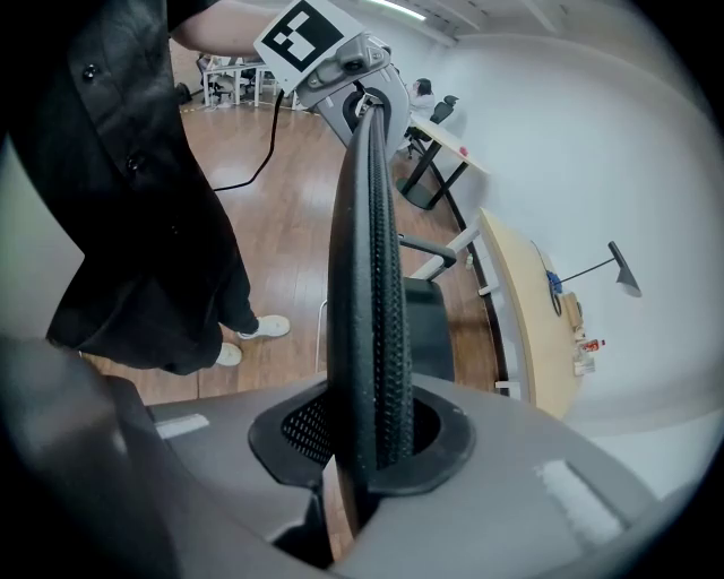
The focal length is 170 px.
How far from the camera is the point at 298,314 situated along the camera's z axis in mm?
956

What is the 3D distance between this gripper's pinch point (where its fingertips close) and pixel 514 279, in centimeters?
71.1

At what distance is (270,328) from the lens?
2.716ft

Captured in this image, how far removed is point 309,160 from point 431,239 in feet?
5.07

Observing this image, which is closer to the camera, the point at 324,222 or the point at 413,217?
the point at 324,222

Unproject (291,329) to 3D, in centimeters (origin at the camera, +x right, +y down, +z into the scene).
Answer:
(-41.9, 25.9, 91.4)

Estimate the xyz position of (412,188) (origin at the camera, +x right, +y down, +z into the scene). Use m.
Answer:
(0.590, -1.197, 1.927)

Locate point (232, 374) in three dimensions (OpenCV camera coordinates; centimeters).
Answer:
(-70.1, 48.0, 70.9)

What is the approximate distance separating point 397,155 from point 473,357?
2897mm

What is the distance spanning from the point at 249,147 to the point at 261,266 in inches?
61.19

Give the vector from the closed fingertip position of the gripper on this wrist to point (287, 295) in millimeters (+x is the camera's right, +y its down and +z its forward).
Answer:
(-457, 16, 871)

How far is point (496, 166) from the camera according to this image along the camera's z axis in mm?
1417

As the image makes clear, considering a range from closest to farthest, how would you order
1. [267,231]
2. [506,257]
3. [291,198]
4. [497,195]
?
[506,257]
[267,231]
[291,198]
[497,195]

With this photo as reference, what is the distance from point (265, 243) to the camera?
1.04 meters

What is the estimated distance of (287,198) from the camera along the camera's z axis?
49.20 inches

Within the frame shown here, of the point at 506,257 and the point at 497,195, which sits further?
the point at 497,195

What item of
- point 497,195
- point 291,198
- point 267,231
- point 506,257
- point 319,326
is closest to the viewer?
point 506,257

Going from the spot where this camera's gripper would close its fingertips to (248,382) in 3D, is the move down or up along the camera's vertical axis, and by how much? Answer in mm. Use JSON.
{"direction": "down", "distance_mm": 467}

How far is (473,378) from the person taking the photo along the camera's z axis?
3.990 ft

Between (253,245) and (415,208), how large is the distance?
1645mm

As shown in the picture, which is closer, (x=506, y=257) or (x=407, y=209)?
(x=506, y=257)

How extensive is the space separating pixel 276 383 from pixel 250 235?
95.7 centimetres

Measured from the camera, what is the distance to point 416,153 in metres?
2.63

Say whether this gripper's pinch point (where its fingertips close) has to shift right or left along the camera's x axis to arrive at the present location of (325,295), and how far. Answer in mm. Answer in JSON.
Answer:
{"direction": "left", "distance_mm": 243}

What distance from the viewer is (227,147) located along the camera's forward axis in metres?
1.26

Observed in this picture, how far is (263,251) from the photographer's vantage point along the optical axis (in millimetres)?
1020

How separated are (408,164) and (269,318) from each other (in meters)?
2.77
